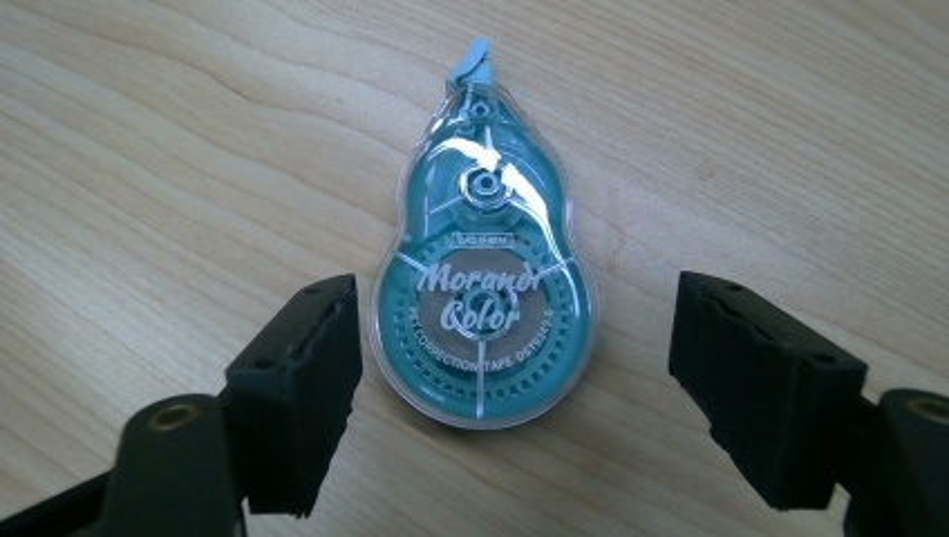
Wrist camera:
Query: Looking at the teal correction tape dispenser, how wide is it, in centimeters?
Result: 4.3 centimetres
Query: Camera distance of the teal correction tape dispenser, in centimeters?
Result: 10.7 centimetres
Query: What's the overall length of the teal correction tape dispenser, in centimeters?
Result: 7.2 centimetres
